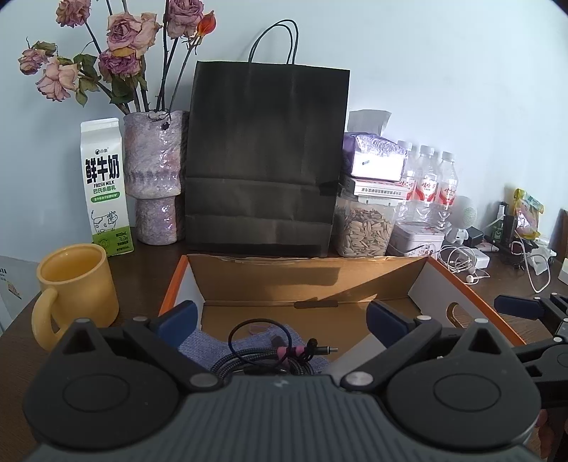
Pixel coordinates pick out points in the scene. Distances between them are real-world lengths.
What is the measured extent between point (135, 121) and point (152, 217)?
6.76 inches

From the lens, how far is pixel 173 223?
0.46 meters

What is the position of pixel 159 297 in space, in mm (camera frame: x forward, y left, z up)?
(319, 162, -80)

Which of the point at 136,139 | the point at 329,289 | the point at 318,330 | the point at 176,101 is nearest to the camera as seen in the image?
the point at 318,330

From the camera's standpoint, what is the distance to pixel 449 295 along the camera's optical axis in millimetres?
284

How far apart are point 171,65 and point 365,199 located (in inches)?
17.33

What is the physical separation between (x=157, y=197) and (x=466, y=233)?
698 millimetres

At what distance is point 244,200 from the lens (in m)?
0.43

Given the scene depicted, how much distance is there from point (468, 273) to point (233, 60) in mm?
627

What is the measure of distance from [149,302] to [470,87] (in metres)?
0.81

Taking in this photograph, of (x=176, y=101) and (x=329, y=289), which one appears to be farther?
(x=176, y=101)

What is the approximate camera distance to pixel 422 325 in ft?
0.28

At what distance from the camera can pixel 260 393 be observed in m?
0.05

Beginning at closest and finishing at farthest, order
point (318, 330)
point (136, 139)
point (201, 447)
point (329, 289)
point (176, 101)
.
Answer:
point (201, 447) < point (318, 330) < point (329, 289) < point (136, 139) < point (176, 101)

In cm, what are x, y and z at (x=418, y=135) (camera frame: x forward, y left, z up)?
(50.5, -30.3, 22.6)

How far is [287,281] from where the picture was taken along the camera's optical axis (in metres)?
0.32

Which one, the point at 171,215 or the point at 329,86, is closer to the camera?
the point at 329,86

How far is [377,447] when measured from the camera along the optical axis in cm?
3.6

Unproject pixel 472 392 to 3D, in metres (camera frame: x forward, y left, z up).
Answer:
(0.044, -0.046, -0.038)

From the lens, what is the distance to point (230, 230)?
449 mm

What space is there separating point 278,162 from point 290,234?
0.12m

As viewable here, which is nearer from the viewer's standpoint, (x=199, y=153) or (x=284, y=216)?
(x=199, y=153)

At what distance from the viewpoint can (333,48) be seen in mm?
426
